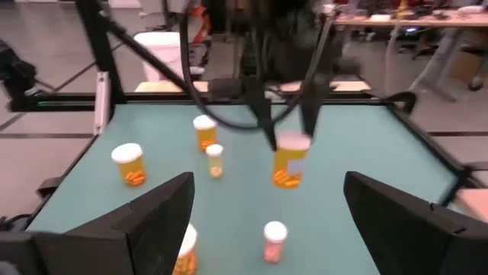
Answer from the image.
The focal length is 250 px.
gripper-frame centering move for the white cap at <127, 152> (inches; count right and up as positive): -8, -4
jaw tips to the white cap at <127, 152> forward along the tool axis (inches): 11
